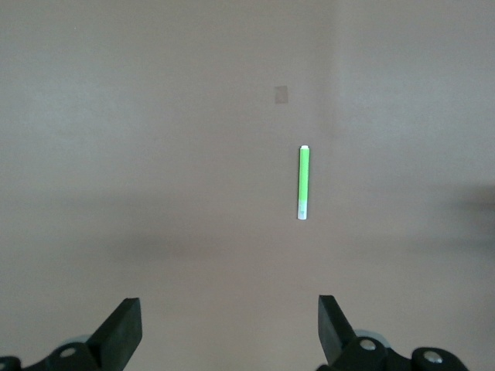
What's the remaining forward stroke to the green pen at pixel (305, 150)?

14.7 inches

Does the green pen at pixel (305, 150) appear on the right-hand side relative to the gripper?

yes

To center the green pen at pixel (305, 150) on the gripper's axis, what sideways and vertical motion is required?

4.2 inches to the right, then 3.8 inches up

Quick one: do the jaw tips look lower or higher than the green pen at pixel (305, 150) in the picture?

lower

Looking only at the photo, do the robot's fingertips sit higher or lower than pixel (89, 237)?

lower

